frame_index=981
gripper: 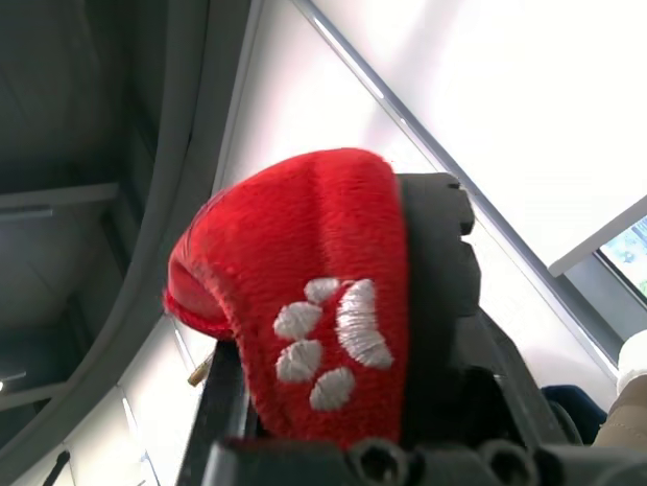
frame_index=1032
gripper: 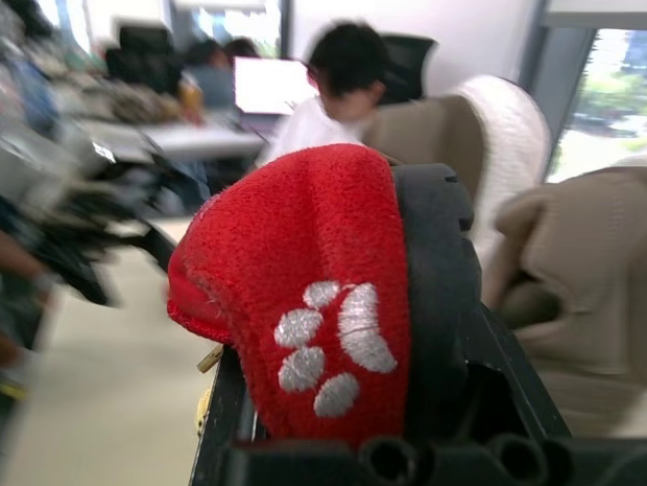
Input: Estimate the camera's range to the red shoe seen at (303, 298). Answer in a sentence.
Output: That's 5.6 centimetres.
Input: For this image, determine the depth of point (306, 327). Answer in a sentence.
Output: It's 5.5 centimetres away.
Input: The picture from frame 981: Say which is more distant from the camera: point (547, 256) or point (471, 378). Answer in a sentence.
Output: The more distant is point (547, 256).
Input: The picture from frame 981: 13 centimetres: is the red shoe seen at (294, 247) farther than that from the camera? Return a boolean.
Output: False
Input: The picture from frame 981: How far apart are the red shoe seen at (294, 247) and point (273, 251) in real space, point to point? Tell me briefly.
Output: Roughly 0.3 centimetres.
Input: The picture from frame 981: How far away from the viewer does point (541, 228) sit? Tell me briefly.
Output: Maybe 90.1 centimetres.
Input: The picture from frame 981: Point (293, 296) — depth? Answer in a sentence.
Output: I'd say 5.9 centimetres.
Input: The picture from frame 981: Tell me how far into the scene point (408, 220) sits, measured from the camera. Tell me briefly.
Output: Close to 6.6 centimetres.
